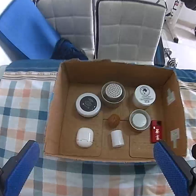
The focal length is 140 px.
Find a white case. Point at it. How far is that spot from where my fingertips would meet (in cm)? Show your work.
Where the fingertips would meet: pixel (95, 137), depth ~ 13.1 cm
White case: pixel (84, 138), depth ~ 36.3 cm
Ahead = object depth - fingertip depth = 36.3 - 13.1 = 23.2 cm
Right of the fingertips ~ -3.0 cm
Down from the fingertips ~ 6.5 cm
Straight-line distance = sqrt(ahead**2 + right**2 + down**2) = sqrt(23.2**2 + (-3.0)**2 + 6.5**2) = 24.3 cm
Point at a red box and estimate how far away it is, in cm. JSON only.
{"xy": [156, 133], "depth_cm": 38.0}
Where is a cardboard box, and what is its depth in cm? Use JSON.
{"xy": [178, 104], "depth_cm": 33.4}
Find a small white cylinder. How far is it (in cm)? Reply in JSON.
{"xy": [116, 138], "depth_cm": 36.4}
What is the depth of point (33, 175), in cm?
33.8
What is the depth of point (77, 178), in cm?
33.9
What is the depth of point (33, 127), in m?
0.40
